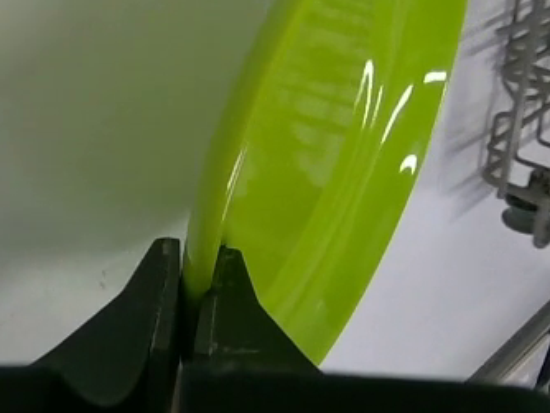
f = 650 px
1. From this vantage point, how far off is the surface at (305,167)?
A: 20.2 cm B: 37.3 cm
A
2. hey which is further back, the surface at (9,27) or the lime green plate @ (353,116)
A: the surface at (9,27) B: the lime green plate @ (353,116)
B
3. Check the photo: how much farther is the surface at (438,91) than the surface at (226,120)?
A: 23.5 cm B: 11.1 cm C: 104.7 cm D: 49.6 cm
B
